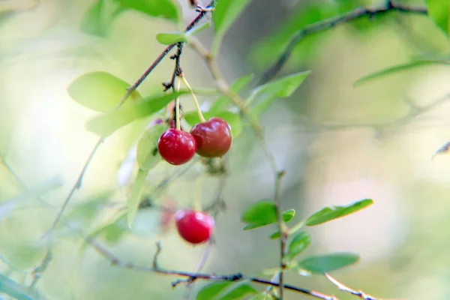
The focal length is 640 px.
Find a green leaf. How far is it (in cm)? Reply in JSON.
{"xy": [130, 113], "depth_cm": 15.0}
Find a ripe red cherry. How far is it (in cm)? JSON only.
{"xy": [212, 137], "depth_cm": 17.5}
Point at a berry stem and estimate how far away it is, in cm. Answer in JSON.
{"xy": [178, 108], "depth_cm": 16.9}
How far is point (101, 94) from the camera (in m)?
0.164
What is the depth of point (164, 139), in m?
0.170
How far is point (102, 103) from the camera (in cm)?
16.4
